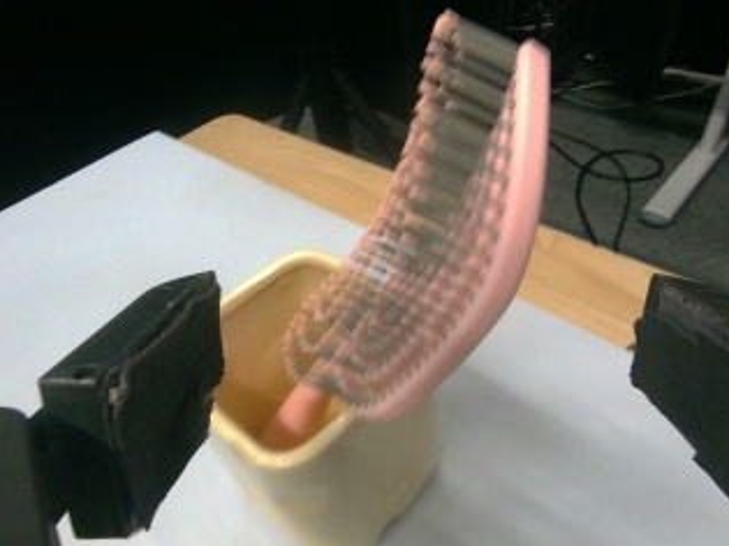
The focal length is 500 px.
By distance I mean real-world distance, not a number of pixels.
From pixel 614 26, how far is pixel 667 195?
2.049ft

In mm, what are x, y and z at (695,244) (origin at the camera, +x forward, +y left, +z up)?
(1186, -799, 70)

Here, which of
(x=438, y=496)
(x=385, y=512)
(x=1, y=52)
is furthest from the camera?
(x=1, y=52)

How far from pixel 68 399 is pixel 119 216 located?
442mm

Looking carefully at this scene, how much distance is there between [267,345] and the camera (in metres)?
0.231

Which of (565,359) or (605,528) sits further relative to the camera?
(565,359)

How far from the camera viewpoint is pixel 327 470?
162mm

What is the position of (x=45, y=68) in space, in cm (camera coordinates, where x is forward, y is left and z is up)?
(106.9, 67.2, 43.2)

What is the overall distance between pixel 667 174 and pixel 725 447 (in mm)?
1555

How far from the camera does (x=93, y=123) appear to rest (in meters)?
1.185

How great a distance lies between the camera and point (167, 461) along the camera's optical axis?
0.242ft

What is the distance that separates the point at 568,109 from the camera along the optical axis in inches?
66.50

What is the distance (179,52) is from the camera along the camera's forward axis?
1.245m

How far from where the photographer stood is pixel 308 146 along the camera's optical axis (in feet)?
1.785

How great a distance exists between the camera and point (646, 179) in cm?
137.7

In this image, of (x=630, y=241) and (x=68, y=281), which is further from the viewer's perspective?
(x=630, y=241)

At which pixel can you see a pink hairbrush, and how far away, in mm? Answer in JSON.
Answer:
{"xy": [466, 227], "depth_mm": 109}

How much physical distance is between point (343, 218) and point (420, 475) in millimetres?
234

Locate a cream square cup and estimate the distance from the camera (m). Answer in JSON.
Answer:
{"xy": [327, 482], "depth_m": 0.165}
